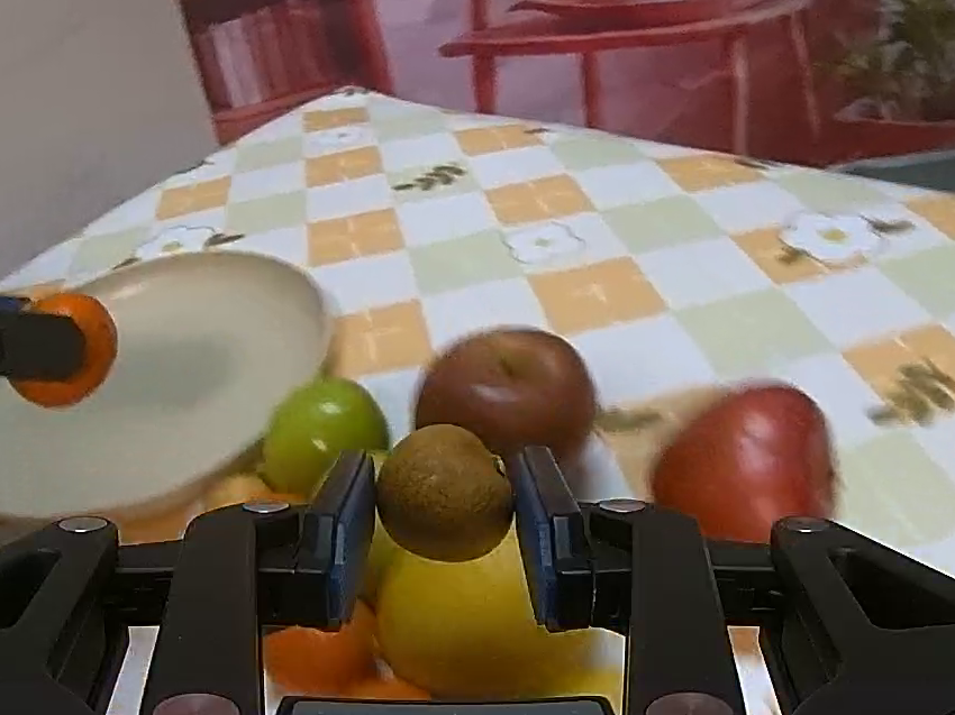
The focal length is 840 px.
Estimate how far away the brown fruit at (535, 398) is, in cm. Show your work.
True size ≈ 5.8 cm
Edges: (431, 363), (594, 418)
Size in the image = √((594 − 431)² + (418 − 363)²) = 172 px
Distance = focal length × true size / size in the image = 840 × 5.8 / 172 = 28.3 cm
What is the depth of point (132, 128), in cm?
124.1
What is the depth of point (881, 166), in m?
1.057
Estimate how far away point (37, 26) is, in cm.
114.2
